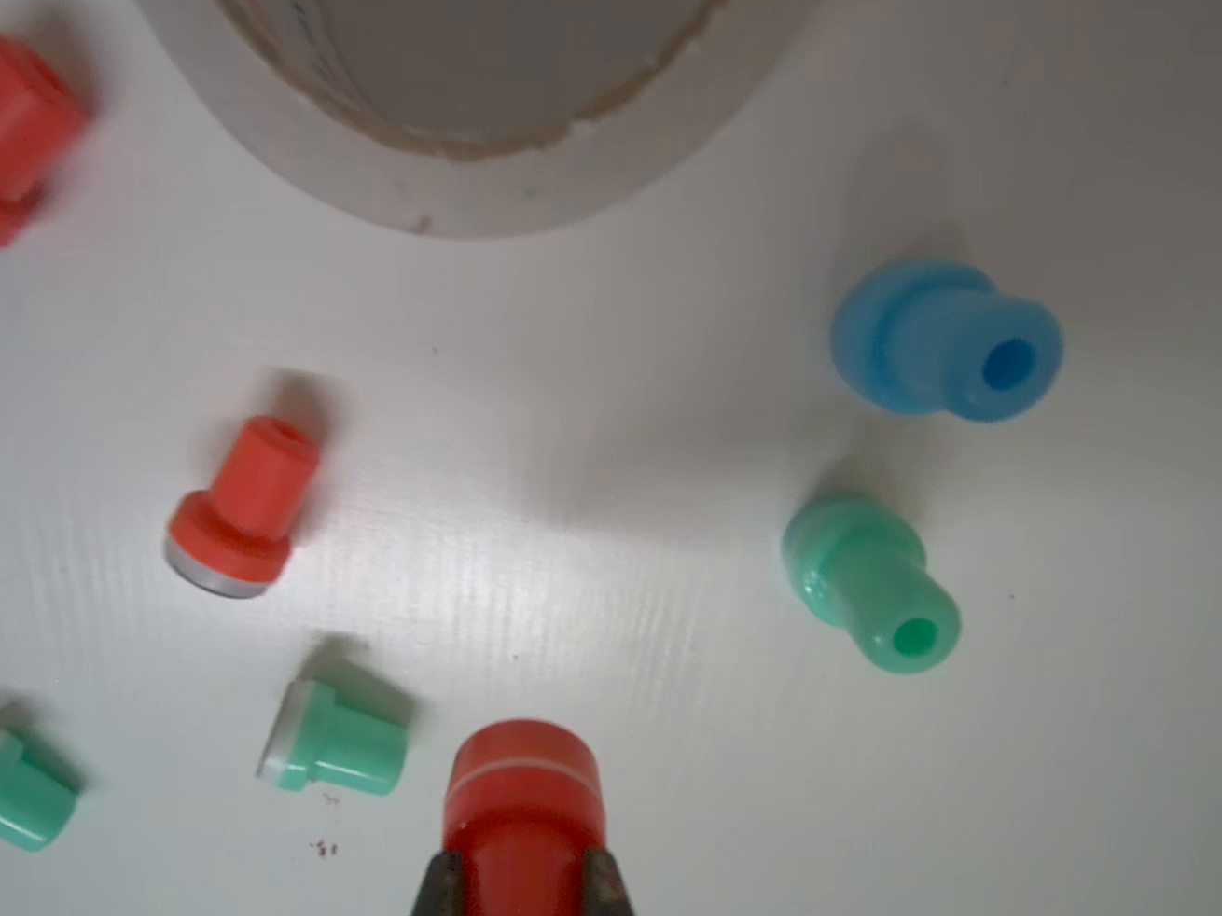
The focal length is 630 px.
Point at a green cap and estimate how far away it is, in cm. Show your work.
Pixel: (852, 553)
Edge pixels: (802, 510), (947, 655)
Size in the image = √((947 − 802)² + (655 − 510)²) = 205 px
Real size ≈ 4.1 cm
Depth = focal length × real size ÷ size in the image = 630 × 4.1 ÷ 205 = 12.6 cm
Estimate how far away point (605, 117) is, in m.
0.083
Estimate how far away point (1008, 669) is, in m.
0.161
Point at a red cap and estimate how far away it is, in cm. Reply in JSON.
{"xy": [521, 801], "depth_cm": 9.1}
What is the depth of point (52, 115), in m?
0.116
